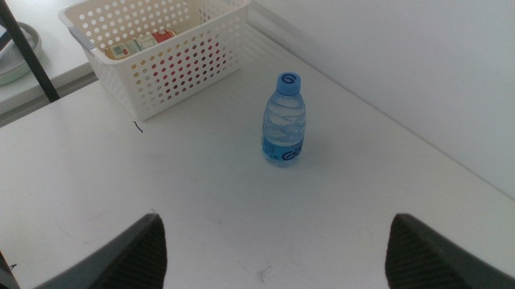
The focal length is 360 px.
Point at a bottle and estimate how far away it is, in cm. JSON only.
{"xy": [283, 120], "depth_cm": 50.4}
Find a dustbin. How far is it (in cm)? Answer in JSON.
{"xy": [174, 76], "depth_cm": 61.9}
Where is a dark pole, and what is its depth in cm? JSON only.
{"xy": [29, 59], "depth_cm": 59.9}
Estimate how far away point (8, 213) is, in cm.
53.2
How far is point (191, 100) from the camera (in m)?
0.686
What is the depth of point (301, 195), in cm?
57.0
